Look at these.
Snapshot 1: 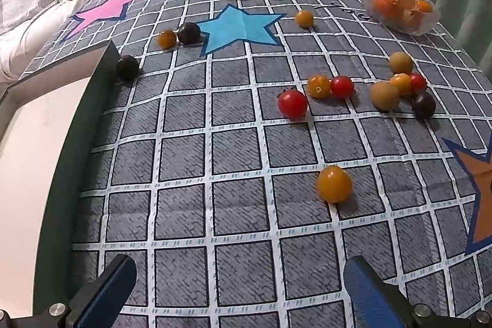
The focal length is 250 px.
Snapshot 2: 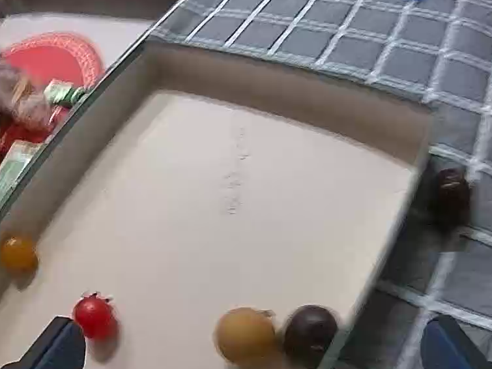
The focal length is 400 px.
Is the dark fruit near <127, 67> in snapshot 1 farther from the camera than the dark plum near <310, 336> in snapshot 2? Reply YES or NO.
YES.
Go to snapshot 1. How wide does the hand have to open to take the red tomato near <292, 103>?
2.4 cm.
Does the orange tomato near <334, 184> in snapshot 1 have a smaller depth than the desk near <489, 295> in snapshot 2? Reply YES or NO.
YES.
